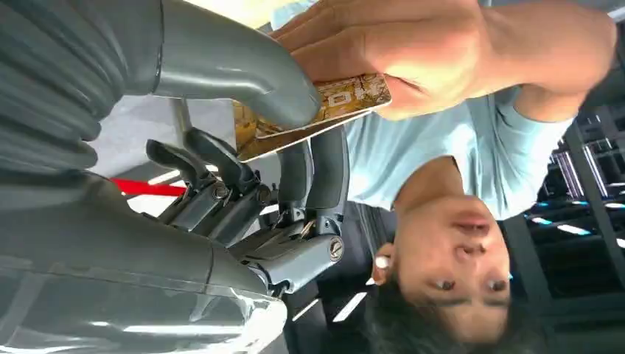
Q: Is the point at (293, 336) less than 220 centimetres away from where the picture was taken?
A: No.
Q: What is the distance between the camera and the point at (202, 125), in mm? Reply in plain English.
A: The point at (202, 125) sits 2764 millimetres from the camera.
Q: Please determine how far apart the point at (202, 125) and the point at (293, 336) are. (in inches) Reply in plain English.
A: Straight-line distance, the point at (202, 125) to the point at (293, 336): 106 inches.
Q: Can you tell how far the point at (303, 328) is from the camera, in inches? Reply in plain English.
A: In this image, the depth of the point at (303, 328) is roughly 157 inches.
